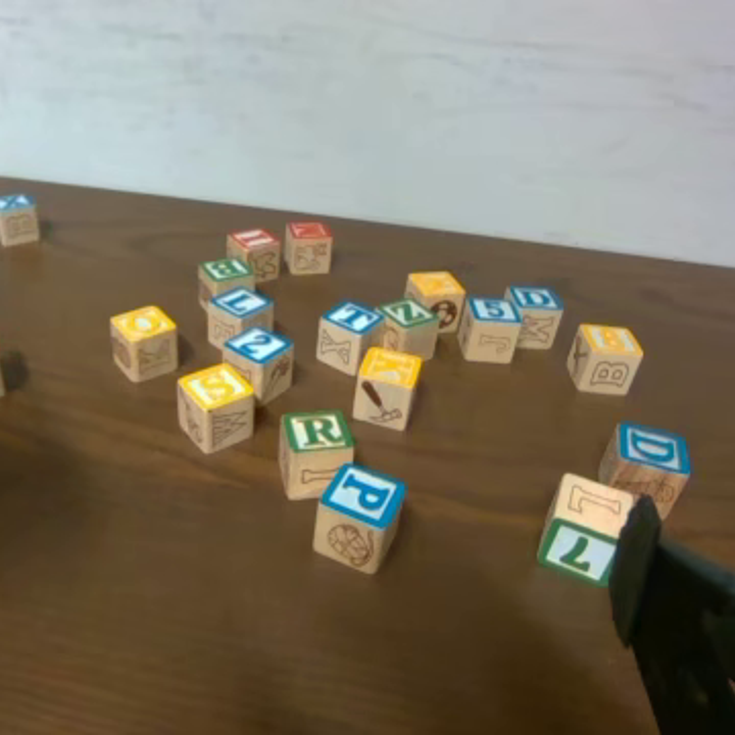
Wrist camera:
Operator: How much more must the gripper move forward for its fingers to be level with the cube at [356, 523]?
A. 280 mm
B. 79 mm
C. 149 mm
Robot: C.
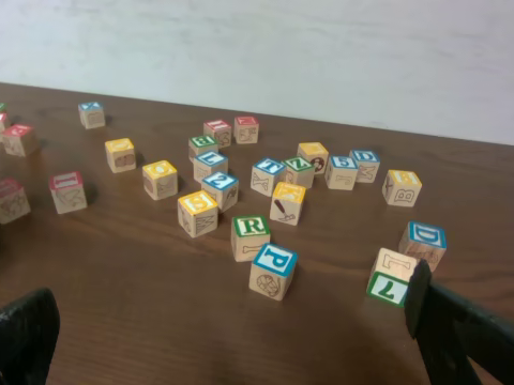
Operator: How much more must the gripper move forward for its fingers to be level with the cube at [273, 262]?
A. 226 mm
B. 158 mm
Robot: B.
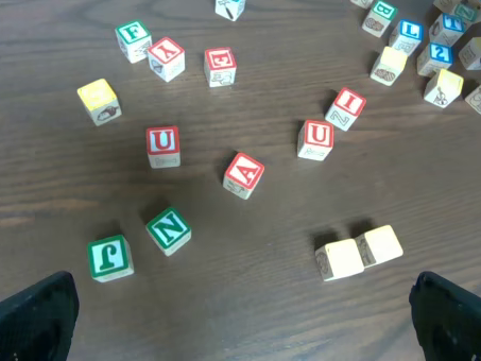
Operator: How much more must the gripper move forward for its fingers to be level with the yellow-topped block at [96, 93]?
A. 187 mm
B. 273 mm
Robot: B.
